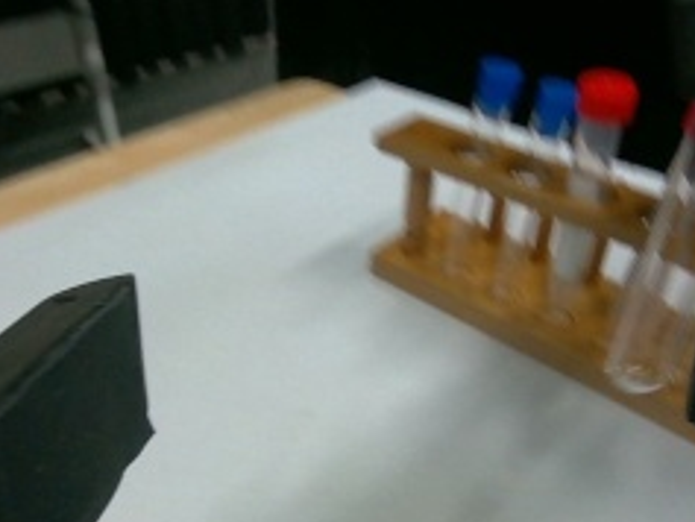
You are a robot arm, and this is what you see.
To drag the red cap @ (605, 86) away from the centre of the photo, which way should it be pulled, right or left?
Answer:
Right
If the red cap @ (605, 86) were pushed sideways toward the image's middle, would it go right or left?
Answer:
Left
